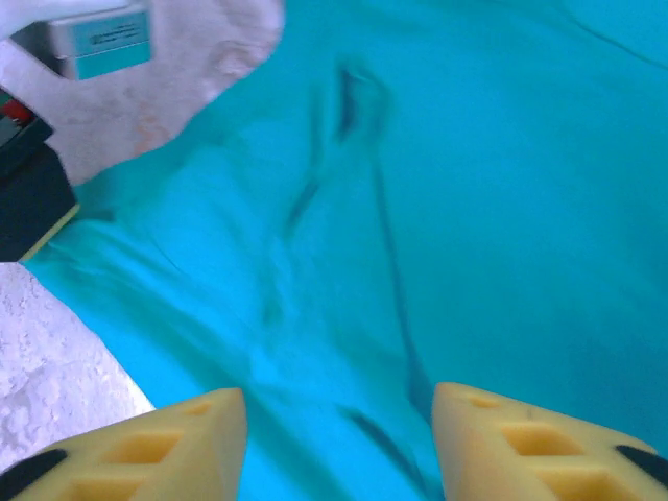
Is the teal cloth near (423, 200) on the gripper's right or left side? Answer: right
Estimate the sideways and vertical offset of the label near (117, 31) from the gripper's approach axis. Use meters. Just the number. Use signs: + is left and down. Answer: 0.086, -0.082
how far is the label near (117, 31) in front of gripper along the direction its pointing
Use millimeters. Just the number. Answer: 111
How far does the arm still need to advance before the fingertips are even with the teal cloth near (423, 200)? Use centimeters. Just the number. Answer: 12.5
